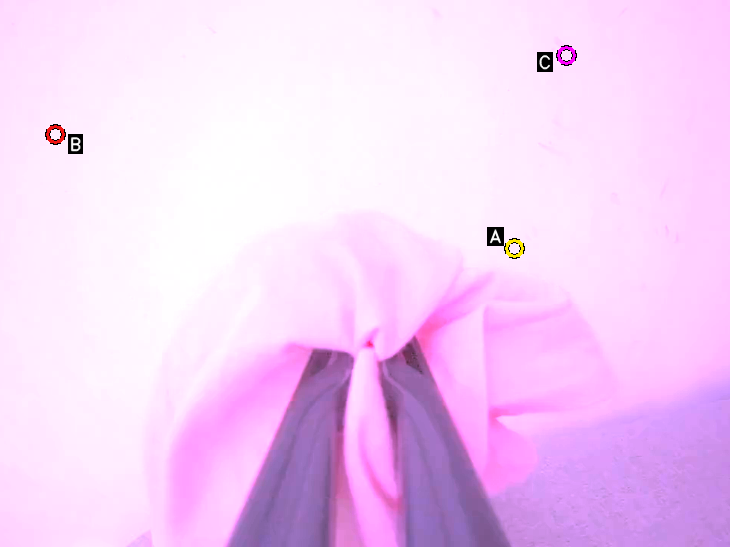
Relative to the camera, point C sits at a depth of 350 mm.
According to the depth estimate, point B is 355 mm from the camera.
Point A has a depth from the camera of 428 mm.
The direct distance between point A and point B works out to 484 mm.
